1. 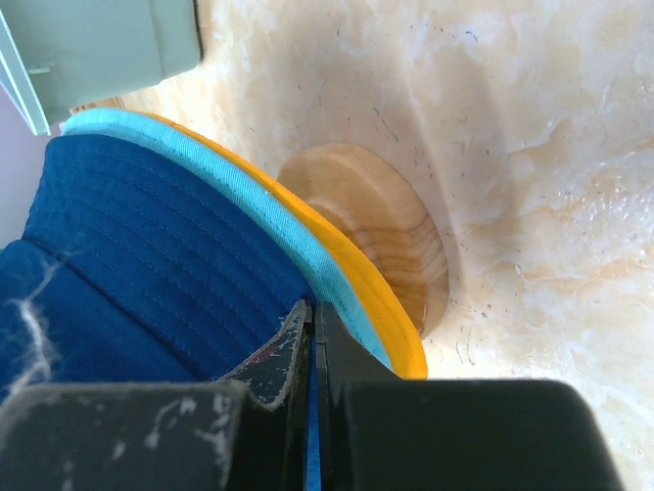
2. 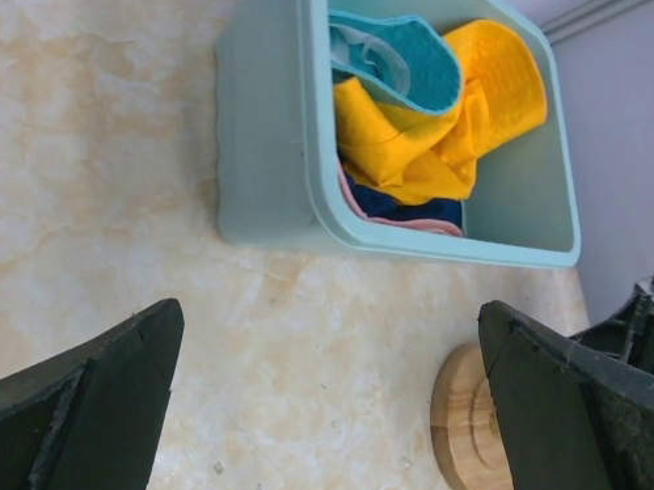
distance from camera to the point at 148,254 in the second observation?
~329 mm
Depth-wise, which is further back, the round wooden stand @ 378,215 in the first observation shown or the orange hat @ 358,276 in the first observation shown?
the round wooden stand
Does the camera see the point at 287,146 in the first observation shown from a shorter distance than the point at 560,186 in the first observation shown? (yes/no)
no
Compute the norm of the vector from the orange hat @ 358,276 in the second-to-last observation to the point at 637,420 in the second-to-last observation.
~147 mm
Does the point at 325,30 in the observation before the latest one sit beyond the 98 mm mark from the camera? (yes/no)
yes
